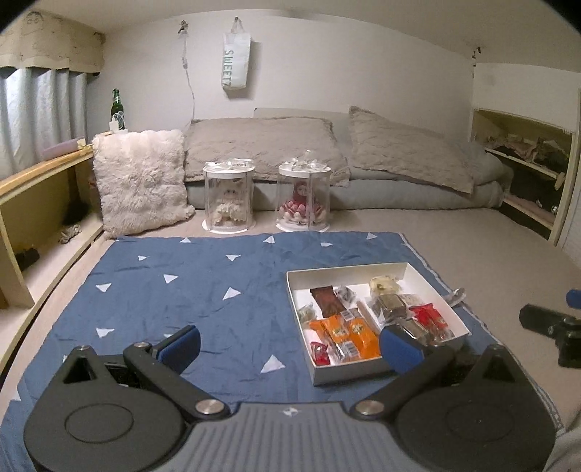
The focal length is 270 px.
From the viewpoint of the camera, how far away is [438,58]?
115.1 centimetres

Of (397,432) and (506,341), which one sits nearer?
(397,432)

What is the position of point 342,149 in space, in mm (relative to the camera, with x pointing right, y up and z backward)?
(251, 568, -1225)

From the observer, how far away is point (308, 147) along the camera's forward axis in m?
1.12

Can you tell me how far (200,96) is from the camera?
3.768ft

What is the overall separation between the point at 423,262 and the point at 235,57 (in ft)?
3.92

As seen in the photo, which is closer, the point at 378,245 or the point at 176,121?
the point at 378,245

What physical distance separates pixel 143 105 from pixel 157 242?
0.92 m

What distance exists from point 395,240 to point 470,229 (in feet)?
1.67

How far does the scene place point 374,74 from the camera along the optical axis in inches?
47.49

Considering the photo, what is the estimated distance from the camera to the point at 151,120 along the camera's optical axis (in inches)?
45.61

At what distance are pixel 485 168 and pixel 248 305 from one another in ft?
5.04

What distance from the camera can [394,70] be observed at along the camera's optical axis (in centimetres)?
119.6

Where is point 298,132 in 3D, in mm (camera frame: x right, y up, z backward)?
(37, 636, -1190)

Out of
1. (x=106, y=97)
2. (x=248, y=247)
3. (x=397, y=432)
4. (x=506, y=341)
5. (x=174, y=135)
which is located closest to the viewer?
(x=397, y=432)

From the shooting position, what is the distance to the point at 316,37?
41.88 inches

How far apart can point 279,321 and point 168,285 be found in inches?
11.58

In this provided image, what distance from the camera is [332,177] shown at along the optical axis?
1129mm

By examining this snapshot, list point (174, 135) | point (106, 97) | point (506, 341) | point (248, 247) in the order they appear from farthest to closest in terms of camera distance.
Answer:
point (106, 97)
point (174, 135)
point (248, 247)
point (506, 341)

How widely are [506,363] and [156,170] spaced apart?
3.290 ft

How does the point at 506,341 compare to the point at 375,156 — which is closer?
the point at 506,341

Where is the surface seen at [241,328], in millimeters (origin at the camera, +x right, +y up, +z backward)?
(-99, -128, -529)

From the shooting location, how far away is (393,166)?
1158mm
